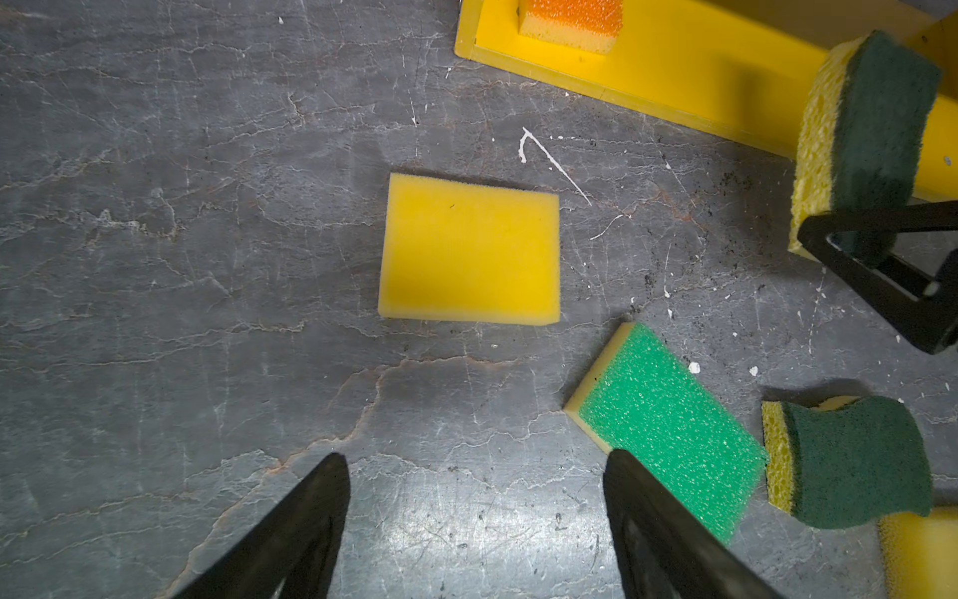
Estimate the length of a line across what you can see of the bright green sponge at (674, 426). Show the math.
True span ≈ 12.1 cm
Edges: (592, 364), (754, 488)
Apparent span = √((754 − 592)² + (488 − 364)²) = 204 px
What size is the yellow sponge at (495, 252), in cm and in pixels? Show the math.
True span ≈ 9.7 cm
Edges: (384, 244), (559, 258)
Apparent span = √((559 − 384)² + (258 − 244)²) = 176 px
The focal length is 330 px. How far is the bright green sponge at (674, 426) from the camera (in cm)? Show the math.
Depth = focal length × true span / apparent span = 330 × 12.1 / 204 = 19.6 cm
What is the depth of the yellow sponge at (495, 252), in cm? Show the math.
Depth = focal length × true span / apparent span = 330 × 9.7 / 176 = 18.2 cm
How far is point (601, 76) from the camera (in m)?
0.244
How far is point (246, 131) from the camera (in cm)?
19.6
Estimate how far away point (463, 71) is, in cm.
23.4
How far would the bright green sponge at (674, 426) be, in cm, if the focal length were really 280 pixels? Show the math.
Depth = focal length × true span / apparent span = 280 × 12.1 / 204 = 16.6 cm
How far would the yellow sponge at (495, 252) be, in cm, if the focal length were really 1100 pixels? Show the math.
Depth = focal length × true span / apparent span = 1100 × 9.7 / 176 = 60.6 cm
